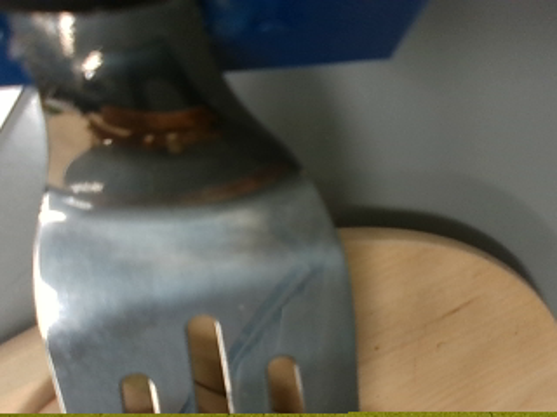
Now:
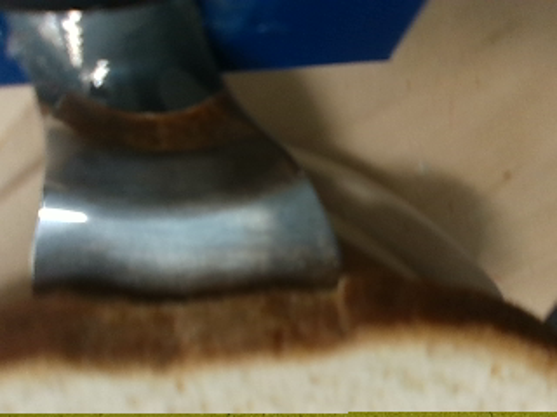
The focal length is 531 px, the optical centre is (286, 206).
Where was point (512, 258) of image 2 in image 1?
out of view
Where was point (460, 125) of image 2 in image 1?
[421, 382]
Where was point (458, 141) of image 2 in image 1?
[419, 394]
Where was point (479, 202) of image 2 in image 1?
out of view
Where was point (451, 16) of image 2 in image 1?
[415, 299]
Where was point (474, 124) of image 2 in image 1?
[434, 380]
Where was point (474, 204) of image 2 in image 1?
out of view
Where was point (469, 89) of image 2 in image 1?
[429, 354]
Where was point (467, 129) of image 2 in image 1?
[427, 384]
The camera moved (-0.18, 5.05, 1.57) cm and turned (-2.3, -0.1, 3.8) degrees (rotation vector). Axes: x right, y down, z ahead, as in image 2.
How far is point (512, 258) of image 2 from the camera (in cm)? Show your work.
In image 1: out of view, so can't triangulate
Depth ≈ 12.4 cm
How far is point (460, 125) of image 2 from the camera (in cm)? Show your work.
In image 1: (421, 382)
Lens distortion: small
Corrected for the turn = (421, 382) rotated by (2.3, 0.1, -3.8) degrees = (431, 350)
Disparity in y = 350 - 125 = 225 px
Pixels from centre = 350 - 206 = 144 px
Depth = (focal length × move down - pixels from centre × move ahead) / disparity = (531 × 5.05 - 144 × 1.57) / 225 = (2681.55 - 226.08) / 225 = 2455.47 / 225 = 10.9 cm
